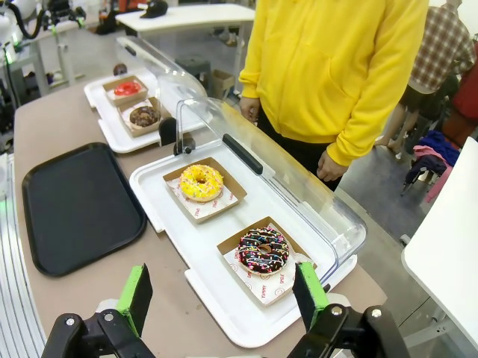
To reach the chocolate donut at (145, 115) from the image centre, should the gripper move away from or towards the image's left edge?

towards

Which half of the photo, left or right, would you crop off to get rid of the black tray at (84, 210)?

left

